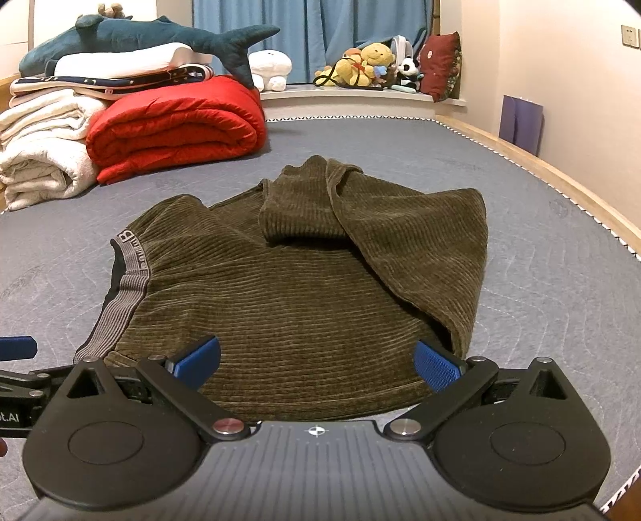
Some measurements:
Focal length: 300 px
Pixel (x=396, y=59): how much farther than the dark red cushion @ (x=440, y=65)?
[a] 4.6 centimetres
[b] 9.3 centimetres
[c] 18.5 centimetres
[c] 18.5 centimetres
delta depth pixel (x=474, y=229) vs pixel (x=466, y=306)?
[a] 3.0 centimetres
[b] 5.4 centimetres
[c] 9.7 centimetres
[c] 9.7 centimetres
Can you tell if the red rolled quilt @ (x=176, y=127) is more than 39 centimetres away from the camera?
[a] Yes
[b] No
[a] Yes
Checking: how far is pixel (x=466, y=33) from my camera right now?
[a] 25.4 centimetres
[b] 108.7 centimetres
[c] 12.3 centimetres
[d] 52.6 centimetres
[b] 108.7 centimetres
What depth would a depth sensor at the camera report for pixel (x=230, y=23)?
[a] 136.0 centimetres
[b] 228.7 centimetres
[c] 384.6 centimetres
[a] 136.0 centimetres
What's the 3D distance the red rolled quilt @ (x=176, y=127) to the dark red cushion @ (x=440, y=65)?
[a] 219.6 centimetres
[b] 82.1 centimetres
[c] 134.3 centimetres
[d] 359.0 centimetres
[c] 134.3 centimetres
